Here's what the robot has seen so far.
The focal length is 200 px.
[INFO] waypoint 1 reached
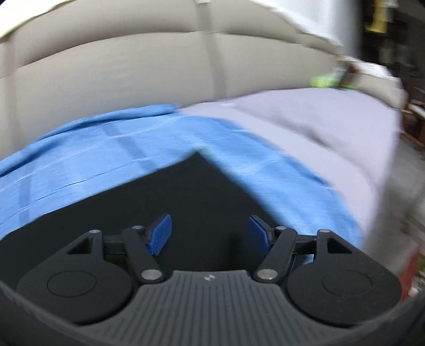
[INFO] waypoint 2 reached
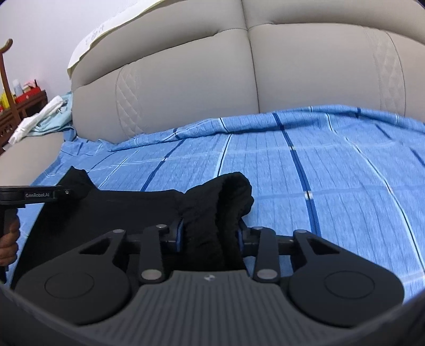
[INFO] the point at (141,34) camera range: 430 millimetres
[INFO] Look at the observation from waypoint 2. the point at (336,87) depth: 318 millimetres
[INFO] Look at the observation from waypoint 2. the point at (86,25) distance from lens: 670 millimetres
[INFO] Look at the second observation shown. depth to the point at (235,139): 347 millimetres
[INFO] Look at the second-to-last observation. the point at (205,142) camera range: 320 millimetres
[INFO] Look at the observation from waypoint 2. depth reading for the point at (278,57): 357 millimetres
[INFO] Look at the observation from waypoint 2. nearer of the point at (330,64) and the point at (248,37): the point at (330,64)
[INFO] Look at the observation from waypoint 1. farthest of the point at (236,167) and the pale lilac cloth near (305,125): the pale lilac cloth near (305,125)
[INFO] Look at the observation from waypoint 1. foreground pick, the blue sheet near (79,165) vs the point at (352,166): the blue sheet near (79,165)
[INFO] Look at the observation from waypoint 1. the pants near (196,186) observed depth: 236 millimetres
